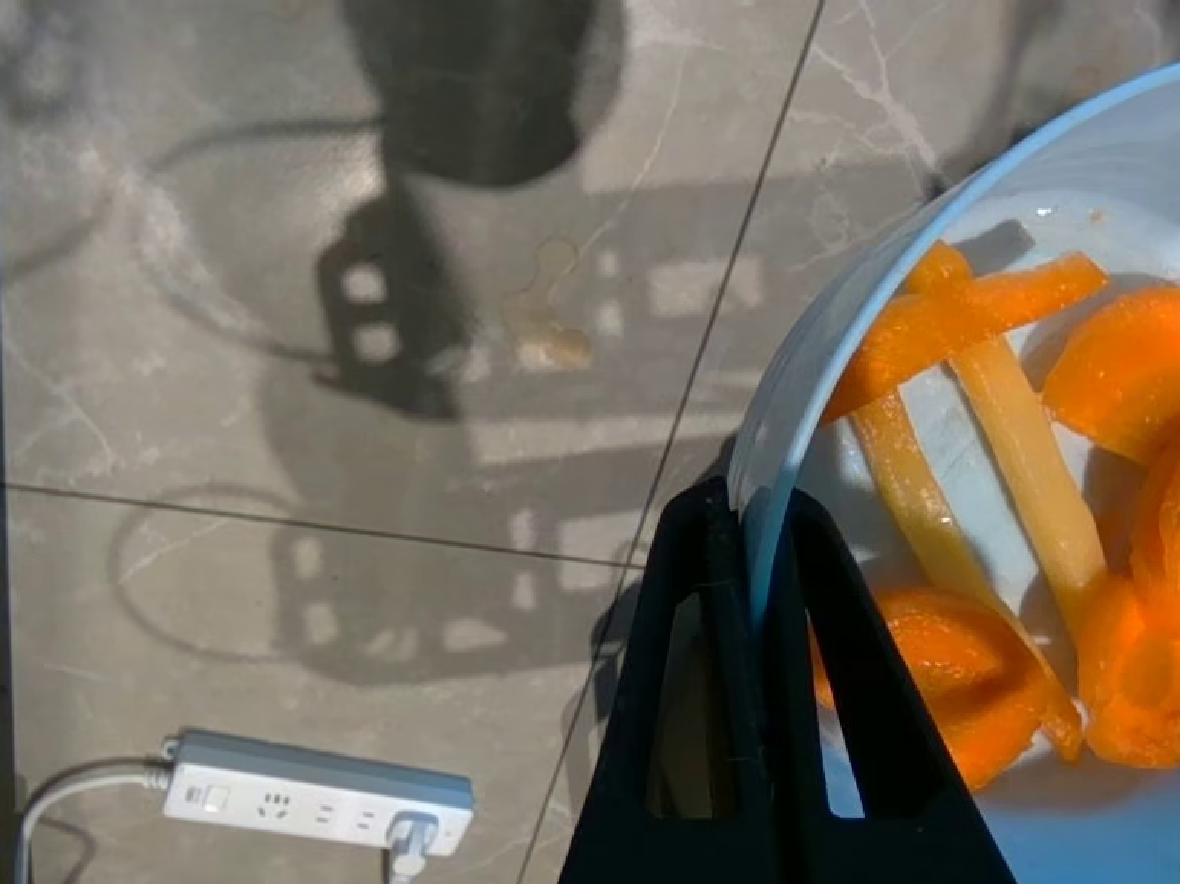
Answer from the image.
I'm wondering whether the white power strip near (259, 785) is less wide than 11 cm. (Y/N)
Y
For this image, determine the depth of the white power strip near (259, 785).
67.7 cm
